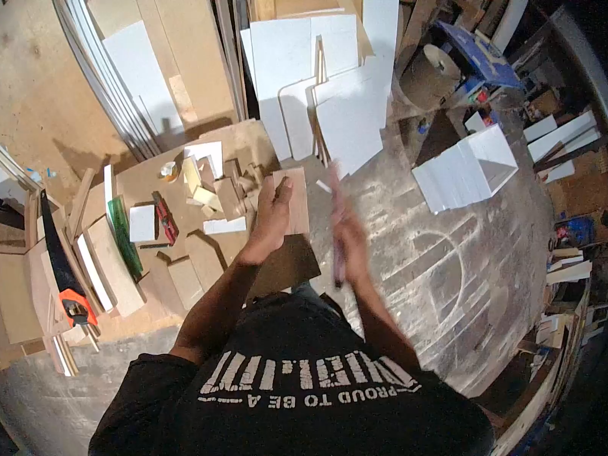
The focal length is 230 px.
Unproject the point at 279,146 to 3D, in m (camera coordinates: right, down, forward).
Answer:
(-0.147, -0.522, 1.428)

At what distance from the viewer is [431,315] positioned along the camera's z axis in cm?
158.0

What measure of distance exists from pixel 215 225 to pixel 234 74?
3.096ft

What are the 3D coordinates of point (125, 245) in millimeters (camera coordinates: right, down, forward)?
(-541, 58, 560)

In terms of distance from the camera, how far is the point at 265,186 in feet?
1.38

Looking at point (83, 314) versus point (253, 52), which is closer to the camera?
point (83, 314)

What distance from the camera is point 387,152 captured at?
5.519 ft

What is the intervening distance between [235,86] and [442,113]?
1866 millimetres

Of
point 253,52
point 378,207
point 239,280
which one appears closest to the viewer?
point 239,280

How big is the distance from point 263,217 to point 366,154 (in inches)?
53.13

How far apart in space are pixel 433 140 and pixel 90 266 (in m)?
2.49

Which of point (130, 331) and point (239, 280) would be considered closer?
point (239, 280)

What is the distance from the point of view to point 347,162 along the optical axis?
1.51 meters

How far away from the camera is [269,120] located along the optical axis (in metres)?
1.22

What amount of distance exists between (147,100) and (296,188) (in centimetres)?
109.3

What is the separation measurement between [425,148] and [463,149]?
74.4 centimetres

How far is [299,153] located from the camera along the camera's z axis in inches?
58.82

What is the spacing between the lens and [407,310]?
1573 mm

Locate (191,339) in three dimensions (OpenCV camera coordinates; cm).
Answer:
(-18.3, 19.1, 32.7)

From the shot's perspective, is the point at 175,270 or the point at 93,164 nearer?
the point at 175,270

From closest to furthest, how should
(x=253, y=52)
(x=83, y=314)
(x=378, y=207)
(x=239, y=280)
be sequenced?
1. (x=239, y=280)
2. (x=83, y=314)
3. (x=253, y=52)
4. (x=378, y=207)

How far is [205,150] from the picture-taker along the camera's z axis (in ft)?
2.16

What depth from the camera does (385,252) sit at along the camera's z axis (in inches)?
61.26
